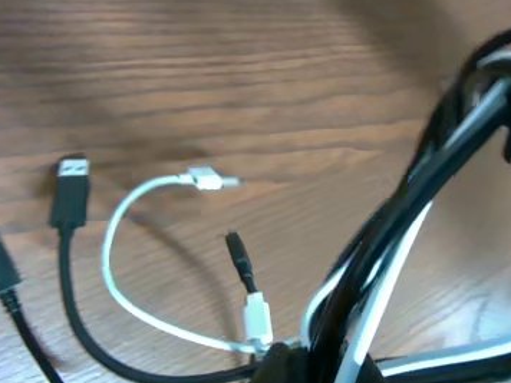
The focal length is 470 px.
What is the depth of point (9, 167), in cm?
21.7
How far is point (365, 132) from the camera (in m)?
0.379
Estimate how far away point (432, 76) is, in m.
0.446
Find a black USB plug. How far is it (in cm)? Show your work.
Pixel: (72, 194)
Edge pixels: (66, 228), (76, 159)
Size in the image = √((76 − 66)² + (228 − 159)²) = 70 px
True size ≈ 3.5 cm
Distance from the camera = focal length × true size ÷ size in the image = 470 × 3.5 ÷ 70 = 23.5 cm
